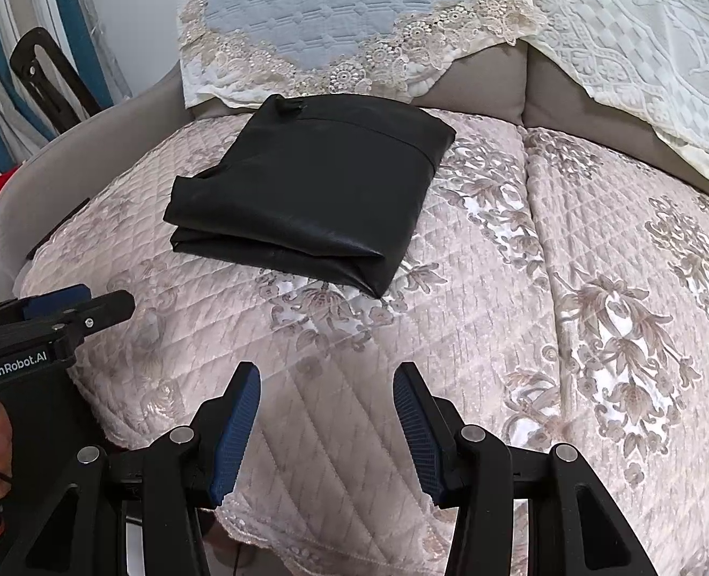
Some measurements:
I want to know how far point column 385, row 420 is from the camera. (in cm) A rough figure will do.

18 centimetres

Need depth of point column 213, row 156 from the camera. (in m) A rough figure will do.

0.45 metres

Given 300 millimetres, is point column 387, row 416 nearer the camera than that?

yes

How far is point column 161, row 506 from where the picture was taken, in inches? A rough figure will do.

2 inches

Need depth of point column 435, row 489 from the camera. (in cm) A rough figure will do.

7 centimetres

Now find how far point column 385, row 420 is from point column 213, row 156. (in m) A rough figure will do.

0.45 metres

